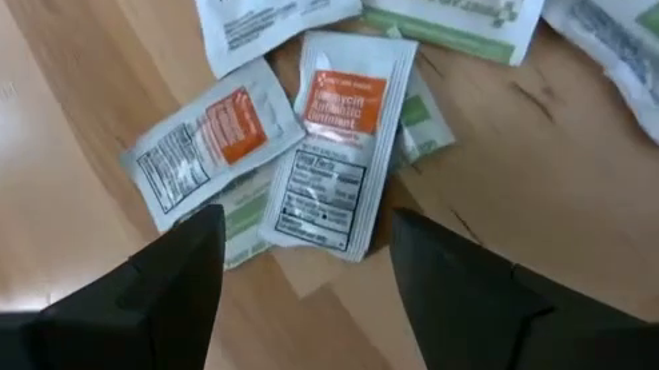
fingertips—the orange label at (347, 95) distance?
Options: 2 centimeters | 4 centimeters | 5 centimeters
4 centimeters

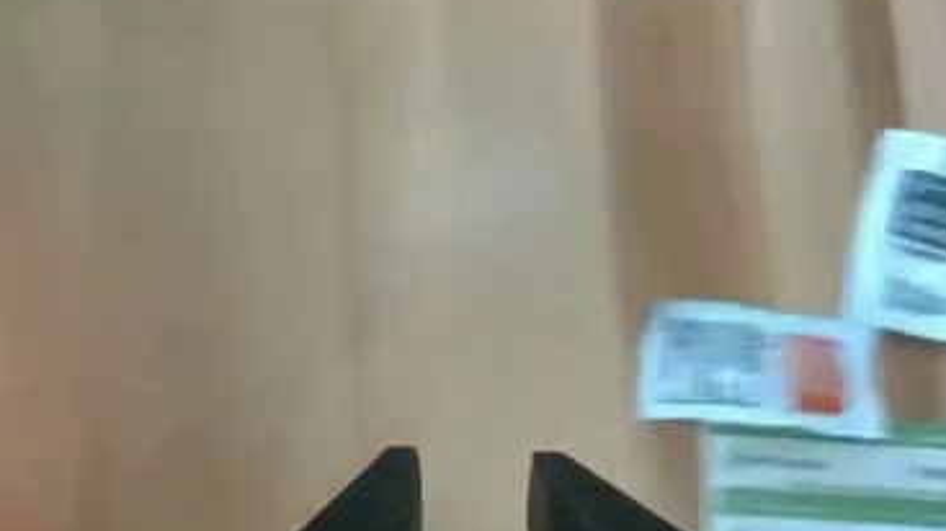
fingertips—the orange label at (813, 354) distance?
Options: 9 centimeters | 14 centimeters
14 centimeters

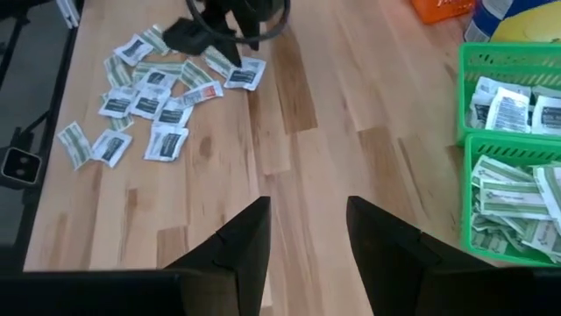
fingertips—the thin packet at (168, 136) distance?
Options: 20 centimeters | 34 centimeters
34 centimeters

